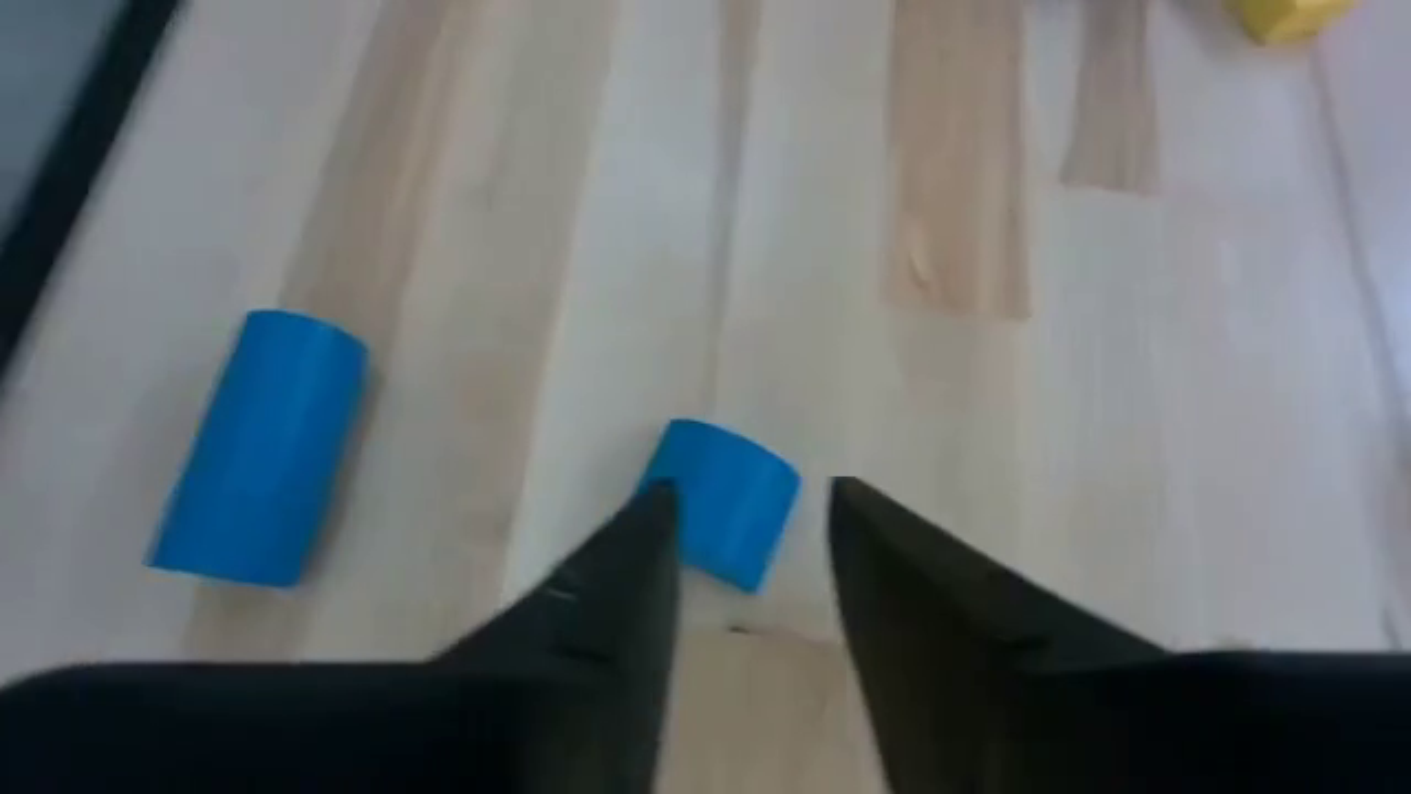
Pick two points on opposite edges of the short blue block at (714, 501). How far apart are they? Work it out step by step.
Real span: about 3.7 cm
Endpoints: (644, 470), (783, 532)
Apparent span = sqrt((783 - 644)^2 + (532 - 470)^2) = 152 px
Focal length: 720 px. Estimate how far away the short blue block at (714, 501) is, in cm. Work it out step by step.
Distance from the camera = focal length * real span / apparent span = 720 * 3.7 / 152 = 17.5 cm
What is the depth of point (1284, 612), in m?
0.18
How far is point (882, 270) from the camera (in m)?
0.21
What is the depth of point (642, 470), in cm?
18.6
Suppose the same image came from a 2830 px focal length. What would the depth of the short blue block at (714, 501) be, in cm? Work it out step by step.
Distance from the camera = focal length * real span / apparent span = 2830 * 3.7 / 152 = 68.9 cm
